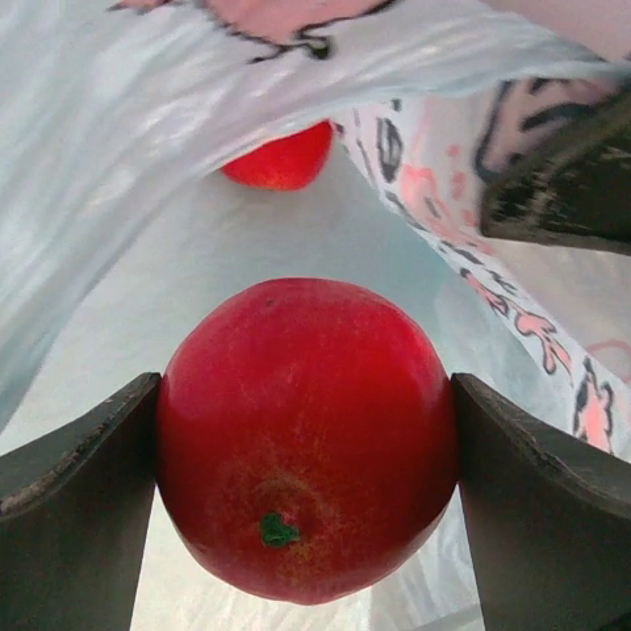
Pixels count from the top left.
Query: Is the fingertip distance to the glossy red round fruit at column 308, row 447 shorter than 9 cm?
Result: yes
